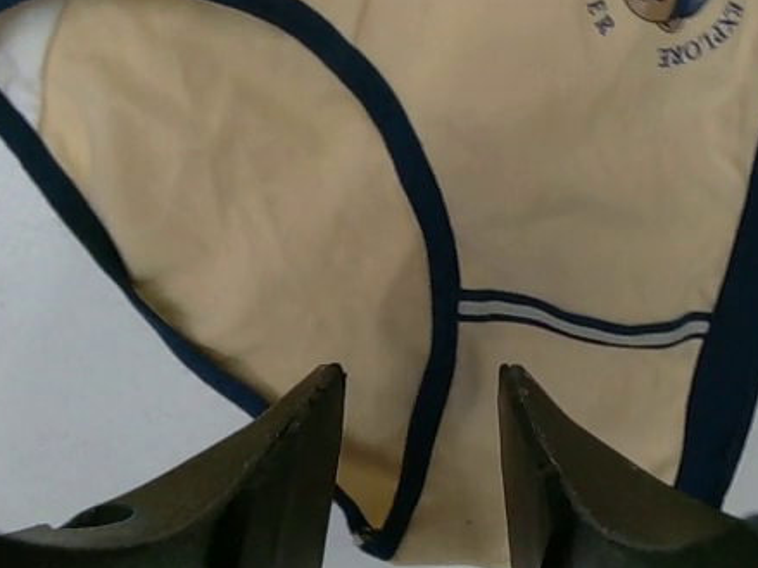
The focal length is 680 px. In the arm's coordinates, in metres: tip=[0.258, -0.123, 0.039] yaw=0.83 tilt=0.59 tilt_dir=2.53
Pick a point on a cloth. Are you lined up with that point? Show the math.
Cloth: at (416, 114)
Spot straight below the gripper: (436, 330)
Error right in the picture: about -0.005 m
Error up in the picture: about 0.054 m
Picture right, in the arm's axes = (cos(yaw), sin(yaw)) = (cos(0.83), sin(0.83)) = (0.675, 0.738)
Picture up, in the arm's axes = (-sin(yaw), cos(yaw)) = (-0.738, 0.675)
Move = error right * picture right + error up * picture up = -0.005 * (0.675, 0.738) + 0.054 * (-0.738, 0.675) = (-0.043, 0.033) m
Goal = tip + move = (0.258, -0.123) + (-0.043, 0.033) = (0.215, -0.090) m
Length of the move = sqrt((-0.043)^2 + 0.033^2) = 0.054 m
Lined up (within 0.02 m)? 0.054 >= 0.02, so no
